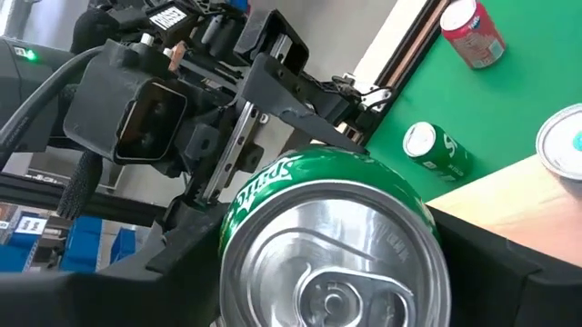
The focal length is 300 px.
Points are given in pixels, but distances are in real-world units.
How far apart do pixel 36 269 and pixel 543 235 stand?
3.987 meters

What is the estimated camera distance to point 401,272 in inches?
2.70

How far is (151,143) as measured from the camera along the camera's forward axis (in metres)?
0.172

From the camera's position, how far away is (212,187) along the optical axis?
201 millimetres

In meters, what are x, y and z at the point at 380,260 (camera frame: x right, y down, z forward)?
(0.021, 0.022, 0.068)

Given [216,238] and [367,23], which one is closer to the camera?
[216,238]

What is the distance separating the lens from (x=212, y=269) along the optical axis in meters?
0.082

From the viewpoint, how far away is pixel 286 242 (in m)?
0.069

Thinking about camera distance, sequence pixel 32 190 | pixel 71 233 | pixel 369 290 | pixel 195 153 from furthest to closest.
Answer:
pixel 71 233 > pixel 32 190 > pixel 195 153 > pixel 369 290

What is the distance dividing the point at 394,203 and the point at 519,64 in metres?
0.574

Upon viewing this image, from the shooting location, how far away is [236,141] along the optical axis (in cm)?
19.8

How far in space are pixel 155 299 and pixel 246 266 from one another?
0.071 feet

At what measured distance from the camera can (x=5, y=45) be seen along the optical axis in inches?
6.65

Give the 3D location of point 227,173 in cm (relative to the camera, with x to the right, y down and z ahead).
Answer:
(-4.4, 0.5, 20.3)

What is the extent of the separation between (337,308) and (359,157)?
0.038 meters

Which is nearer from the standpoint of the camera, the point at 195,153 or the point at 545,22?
the point at 195,153

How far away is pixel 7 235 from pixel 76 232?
0.566 metres

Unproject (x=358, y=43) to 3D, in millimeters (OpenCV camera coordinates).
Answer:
(490, -895, 2136)

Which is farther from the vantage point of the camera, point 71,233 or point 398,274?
point 71,233

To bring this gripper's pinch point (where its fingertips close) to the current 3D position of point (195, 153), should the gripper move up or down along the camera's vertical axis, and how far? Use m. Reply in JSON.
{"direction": "up", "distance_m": 0.026}

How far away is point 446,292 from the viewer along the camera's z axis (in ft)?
0.222

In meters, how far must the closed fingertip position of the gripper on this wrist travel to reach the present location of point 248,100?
0.095

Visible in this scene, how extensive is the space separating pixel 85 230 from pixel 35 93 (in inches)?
158.27

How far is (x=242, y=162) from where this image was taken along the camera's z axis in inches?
8.25

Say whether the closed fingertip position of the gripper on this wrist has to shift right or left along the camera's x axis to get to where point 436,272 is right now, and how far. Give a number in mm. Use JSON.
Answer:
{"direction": "right", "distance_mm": 24}

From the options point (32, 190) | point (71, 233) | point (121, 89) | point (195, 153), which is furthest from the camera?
point (71, 233)

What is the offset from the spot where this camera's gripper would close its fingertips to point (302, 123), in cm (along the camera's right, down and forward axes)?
(-0.4, -4.3, 6.3)
